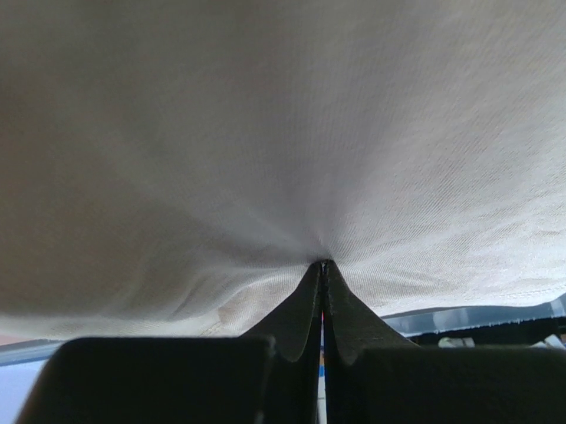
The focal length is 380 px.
[request] Quick one: is the beige fabric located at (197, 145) leftward of the tool tip?
[reply] yep
